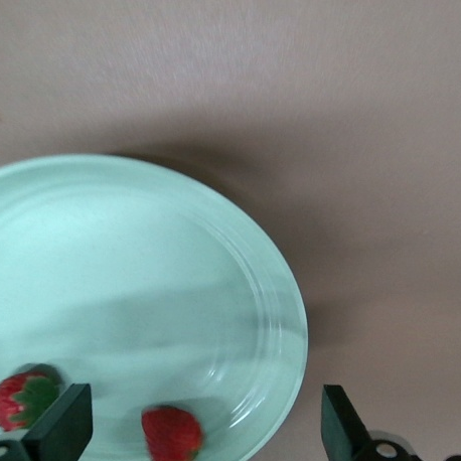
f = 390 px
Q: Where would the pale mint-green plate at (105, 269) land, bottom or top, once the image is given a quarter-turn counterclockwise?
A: bottom
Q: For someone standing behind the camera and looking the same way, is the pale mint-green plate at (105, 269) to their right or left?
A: left
